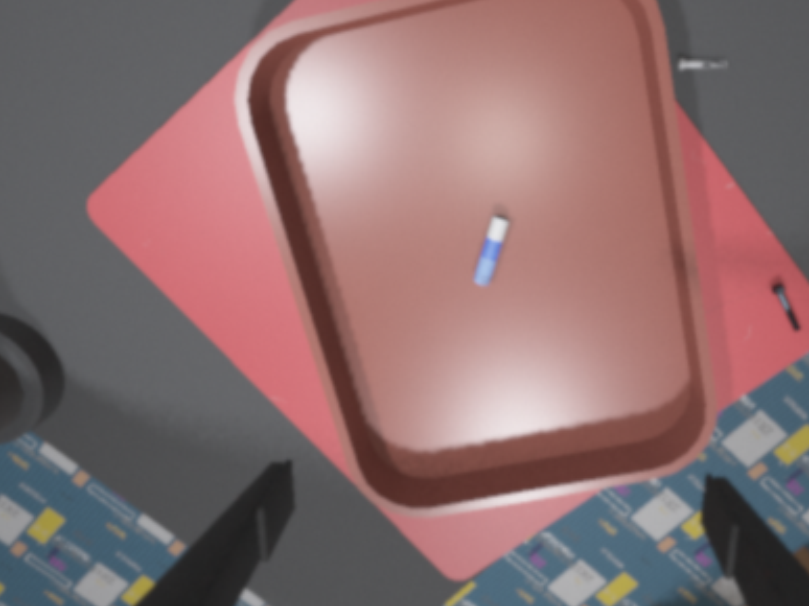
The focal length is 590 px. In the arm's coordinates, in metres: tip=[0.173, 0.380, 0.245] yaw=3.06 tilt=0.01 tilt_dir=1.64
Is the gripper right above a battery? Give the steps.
Battery: pixel (490, 249)
Spot straight below the gripper: (502, 231)
Offset right in the picture ≈ -0.008 m
Offset up in the picture ≈ -0.012 m
Picture right, in the arm's axes = (cos(yaw), sin(yaw)) = (cos(3.06), sin(3.06)) = (-0.997, 0.082)
Picture up, in the arm's axes = (-sin(yaw), cos(yaw)) = (-0.082, -0.997)
Move = offset right × picture right + offset up × picture up = -0.008 × (-0.997, 0.082) + (-0.012) × (-0.082, -0.997) = (0.009, 0.011) m
New position = tip + move = (0.173, 0.380) + (0.009, 0.011) = (0.182, 0.391) m
Distance to move = √(0.009² + 0.011²) = 0.014 m
Lined up (within 0.02 m)? 0.014 < 0.02, so yes
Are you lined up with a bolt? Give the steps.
Bolt: pixel (701, 63)
Spot straight below the gripper: (502, 231)
Offset right in the picture ≈ 0.114 m
Offset up in the picture ≈ 0.102 m
Picture right, in the arm's axes = (cos(yaw), sin(yaw)) = (cos(3.06), sin(3.06)) = (-0.997, 0.082)
Picture up, in the arm's axes = (-sin(yaw), cos(yaw)) = (-0.082, -0.997)
Move = offset right × picture right + offset up × picture up = 0.114 × (-0.997, 0.082) + 0.102 × (-0.082, -0.997) = (-0.122, -0.092) m
New position = tip + move = (0.173, 0.380) + (-0.122, -0.092) = (0.051, 0.288) m
Distance to move = √((-0.122)² + (-0.092)²) = 0.153 m
Lined up (within 0.02 m)? 0.153 ≥ 0.02, so no
